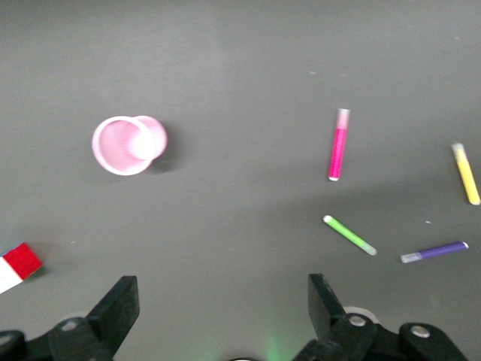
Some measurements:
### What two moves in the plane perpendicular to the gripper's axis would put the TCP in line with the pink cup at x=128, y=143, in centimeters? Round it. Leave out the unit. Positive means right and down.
-20, -10

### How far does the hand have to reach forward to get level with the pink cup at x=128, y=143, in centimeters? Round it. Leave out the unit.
37

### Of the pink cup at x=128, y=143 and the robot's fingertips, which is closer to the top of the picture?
the pink cup at x=128, y=143

